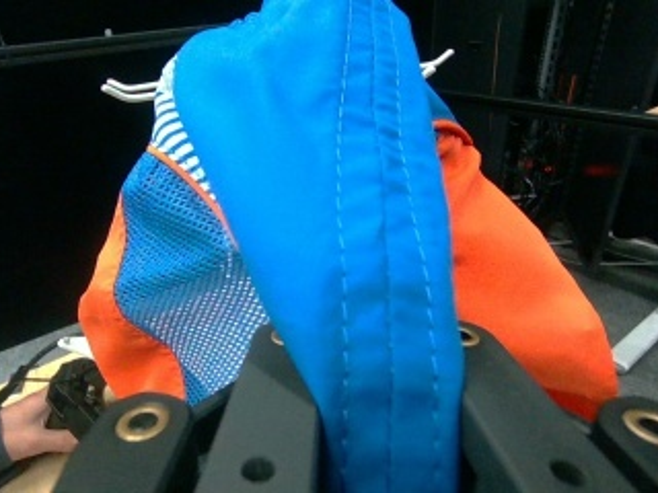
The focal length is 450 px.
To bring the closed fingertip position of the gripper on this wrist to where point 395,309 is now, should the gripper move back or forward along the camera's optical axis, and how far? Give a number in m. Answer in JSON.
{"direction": "back", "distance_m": 0.045}

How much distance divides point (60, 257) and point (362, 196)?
143.1 centimetres

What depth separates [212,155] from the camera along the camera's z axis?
8.8cm

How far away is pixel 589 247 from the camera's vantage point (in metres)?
1.79

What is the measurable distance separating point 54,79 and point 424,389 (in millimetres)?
1281

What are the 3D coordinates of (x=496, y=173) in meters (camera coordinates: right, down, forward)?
(0.612, -0.269, 1.677)

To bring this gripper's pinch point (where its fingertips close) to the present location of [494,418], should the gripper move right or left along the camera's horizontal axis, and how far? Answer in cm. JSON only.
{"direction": "right", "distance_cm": 2.0}

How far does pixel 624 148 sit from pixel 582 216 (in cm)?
42.9

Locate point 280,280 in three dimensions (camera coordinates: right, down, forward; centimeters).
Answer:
(-0.8, 0.6, 7.4)

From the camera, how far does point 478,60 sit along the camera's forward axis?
1627 millimetres

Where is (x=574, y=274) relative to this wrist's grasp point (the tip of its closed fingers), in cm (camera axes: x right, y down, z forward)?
(99.6, 10.7, 176.3)

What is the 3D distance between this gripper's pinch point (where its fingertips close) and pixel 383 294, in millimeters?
45

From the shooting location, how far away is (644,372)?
1399 millimetres

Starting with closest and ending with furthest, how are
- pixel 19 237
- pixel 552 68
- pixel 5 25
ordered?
1. pixel 5 25
2. pixel 19 237
3. pixel 552 68

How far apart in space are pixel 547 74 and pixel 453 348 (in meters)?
2.25

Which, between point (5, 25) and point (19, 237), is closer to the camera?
point (5, 25)

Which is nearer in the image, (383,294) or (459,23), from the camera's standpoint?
(383,294)

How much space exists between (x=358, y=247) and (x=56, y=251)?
1421 millimetres

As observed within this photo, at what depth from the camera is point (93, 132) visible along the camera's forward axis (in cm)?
116.3

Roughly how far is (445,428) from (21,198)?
1364 millimetres

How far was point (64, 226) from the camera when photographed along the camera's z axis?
1.23m

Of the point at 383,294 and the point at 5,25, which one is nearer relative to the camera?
the point at 383,294

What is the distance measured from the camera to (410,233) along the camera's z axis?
0.07m

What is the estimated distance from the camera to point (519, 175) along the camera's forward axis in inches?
76.71

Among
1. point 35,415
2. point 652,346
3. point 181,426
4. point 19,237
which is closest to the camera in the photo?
point 181,426

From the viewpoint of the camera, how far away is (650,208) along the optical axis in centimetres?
196.2

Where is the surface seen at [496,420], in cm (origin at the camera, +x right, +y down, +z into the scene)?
(2.3, 2.4, 6.2)
